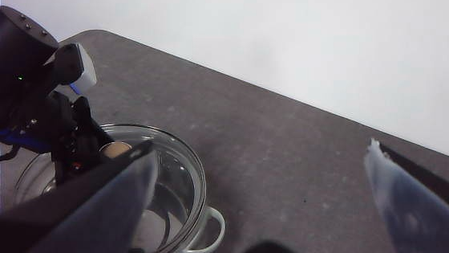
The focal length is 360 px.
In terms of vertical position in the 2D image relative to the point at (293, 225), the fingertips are further up.
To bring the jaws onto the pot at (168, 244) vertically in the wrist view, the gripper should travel 0.270 metres down.
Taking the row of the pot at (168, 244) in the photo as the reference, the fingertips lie above it.
